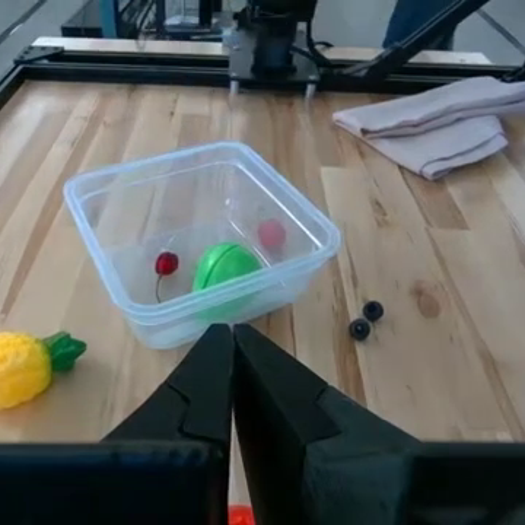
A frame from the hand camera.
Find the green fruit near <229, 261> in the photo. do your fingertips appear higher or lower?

The fingertips are lower in the photo.

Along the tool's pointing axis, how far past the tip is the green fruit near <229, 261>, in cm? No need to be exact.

Close to 23 cm.

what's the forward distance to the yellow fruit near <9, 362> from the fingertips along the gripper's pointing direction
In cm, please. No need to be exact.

16 cm.

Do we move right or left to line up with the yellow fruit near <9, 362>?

For the yellow fruit near <9, 362>, it's left.

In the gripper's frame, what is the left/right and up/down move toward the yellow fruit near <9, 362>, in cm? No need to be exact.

Go 13 cm to the left and 10 cm down.

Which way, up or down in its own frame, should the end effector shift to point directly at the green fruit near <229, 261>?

In the gripper's frame, pointing straight at the green fruit near <229, 261> requires the gripper to move down.

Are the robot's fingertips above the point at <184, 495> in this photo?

Yes.

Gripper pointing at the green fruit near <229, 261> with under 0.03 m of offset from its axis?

No

